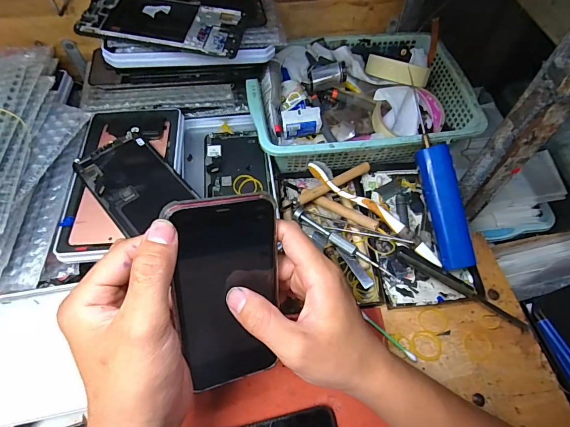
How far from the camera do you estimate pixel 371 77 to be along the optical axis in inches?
17.38

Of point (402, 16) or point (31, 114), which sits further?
point (402, 16)

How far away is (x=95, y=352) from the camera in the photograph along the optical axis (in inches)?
7.90

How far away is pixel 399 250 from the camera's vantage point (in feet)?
1.181

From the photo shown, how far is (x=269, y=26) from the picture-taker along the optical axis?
37.3 cm

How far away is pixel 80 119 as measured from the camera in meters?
0.358

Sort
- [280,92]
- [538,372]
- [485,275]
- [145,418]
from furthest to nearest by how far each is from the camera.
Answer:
[280,92] > [485,275] > [538,372] > [145,418]

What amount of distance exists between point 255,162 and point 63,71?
257mm

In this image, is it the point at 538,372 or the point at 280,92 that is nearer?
the point at 538,372

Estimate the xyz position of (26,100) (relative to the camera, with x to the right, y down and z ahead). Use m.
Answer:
(-0.229, -0.100, 0.325)

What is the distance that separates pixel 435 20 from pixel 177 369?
49.6 centimetres

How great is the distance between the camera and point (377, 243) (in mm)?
388

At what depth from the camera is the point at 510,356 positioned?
33.2cm

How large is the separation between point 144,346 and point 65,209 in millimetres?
214

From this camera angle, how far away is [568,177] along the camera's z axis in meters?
0.527

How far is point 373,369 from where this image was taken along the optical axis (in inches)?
9.62

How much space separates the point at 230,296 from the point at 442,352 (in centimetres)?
22.5

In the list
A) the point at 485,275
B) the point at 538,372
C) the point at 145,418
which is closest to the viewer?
the point at 145,418

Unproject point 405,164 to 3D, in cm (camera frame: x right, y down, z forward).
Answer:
(15.4, -6.2, 43.8)

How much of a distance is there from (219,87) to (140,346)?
329 millimetres

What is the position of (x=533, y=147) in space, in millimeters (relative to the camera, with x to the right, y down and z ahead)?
(219, -58, 297)

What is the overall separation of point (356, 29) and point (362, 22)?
0.012 meters

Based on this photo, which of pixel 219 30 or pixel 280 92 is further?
pixel 280 92
